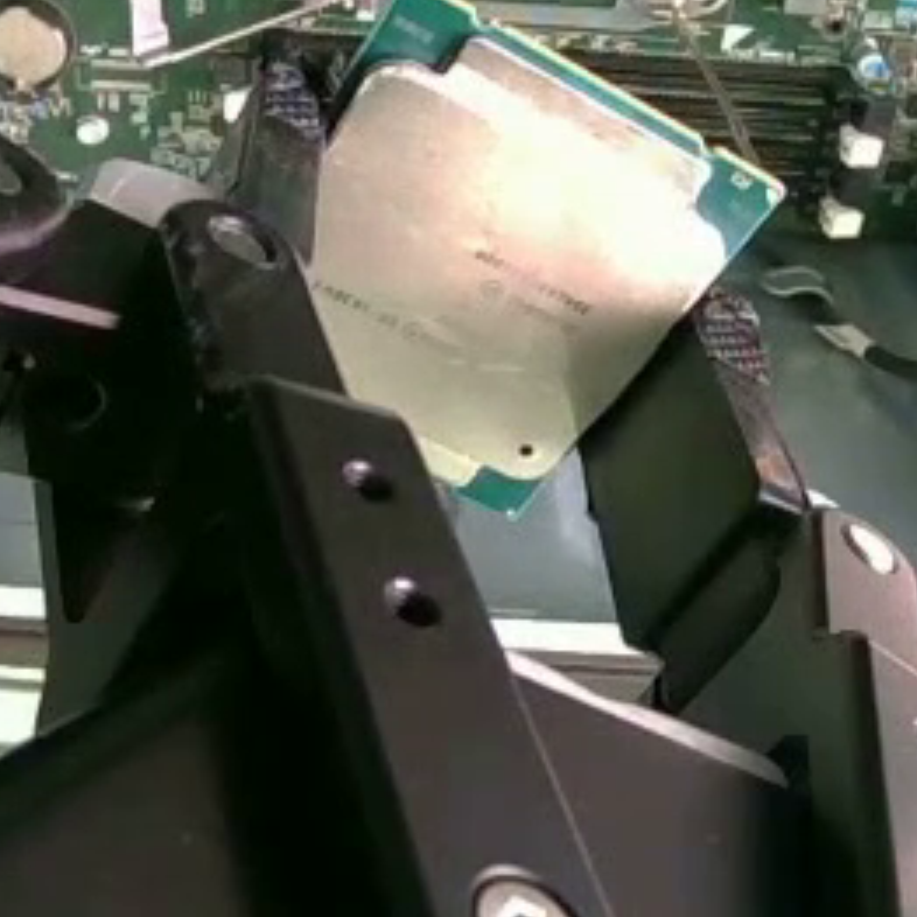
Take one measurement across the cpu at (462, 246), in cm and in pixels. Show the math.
True span ~ 4.1 cm
Opposite edges: (321, 166), (649, 353)
Span in the image = sqrt((649 - 321)**2 + (353 - 166)**2) = 378 px
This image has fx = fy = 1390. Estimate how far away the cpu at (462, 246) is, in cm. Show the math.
Depth = focal length * true span / span in the image = 1390 * 4.1 / 378 = 15.1 cm
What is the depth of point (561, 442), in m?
0.155
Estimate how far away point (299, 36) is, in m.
0.332
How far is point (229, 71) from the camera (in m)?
0.336
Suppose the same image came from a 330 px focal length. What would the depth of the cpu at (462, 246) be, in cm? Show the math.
Depth = focal length * true span / span in the image = 330 * 4.1 / 378 = 3.6 cm
